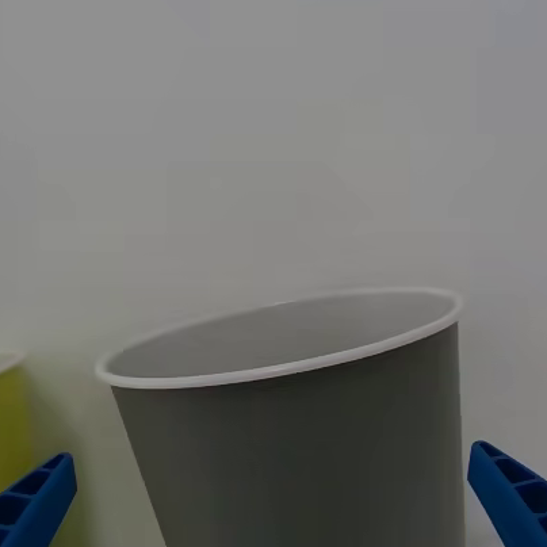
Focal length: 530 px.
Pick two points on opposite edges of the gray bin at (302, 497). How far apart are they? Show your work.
True size ≈ 16.5 cm
Opposite edges: (157, 521), (463, 513)
Size in pixels = √((463 − 157)² + (521 − 513)²) = 306 px
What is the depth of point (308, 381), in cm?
21.9
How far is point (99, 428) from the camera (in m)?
0.447
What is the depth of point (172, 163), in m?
0.405
